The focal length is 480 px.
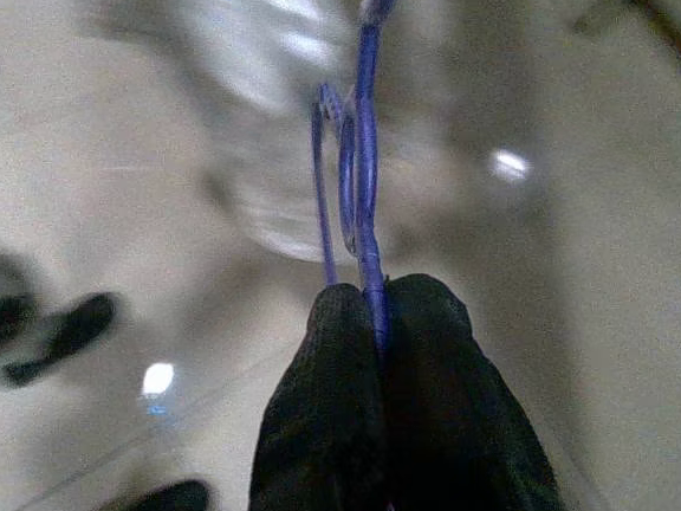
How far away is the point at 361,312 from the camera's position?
0.078 m

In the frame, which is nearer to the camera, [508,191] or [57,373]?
[57,373]

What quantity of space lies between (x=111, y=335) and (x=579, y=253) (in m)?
0.889

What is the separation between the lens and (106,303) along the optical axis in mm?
728

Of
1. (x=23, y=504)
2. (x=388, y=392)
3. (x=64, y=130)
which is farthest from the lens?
(x=64, y=130)

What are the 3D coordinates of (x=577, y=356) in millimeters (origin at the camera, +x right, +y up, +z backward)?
(457, -196, -919)

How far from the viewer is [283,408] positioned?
0.066 metres

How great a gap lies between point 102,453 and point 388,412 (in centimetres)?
75.4

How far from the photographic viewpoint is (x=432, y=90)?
1.002 metres

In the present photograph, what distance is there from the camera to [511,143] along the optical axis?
3.307 ft

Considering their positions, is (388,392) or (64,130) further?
(64,130)

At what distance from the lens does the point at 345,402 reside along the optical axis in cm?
6.2

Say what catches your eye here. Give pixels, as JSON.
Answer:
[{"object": "thin blue wire hanger", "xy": [364, 148]}]

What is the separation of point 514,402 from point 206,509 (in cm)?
74.0

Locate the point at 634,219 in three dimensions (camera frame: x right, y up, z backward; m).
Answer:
(0.626, 0.077, -1.011)

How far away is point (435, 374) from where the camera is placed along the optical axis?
6.6 cm

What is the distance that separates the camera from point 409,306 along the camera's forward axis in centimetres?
7.9
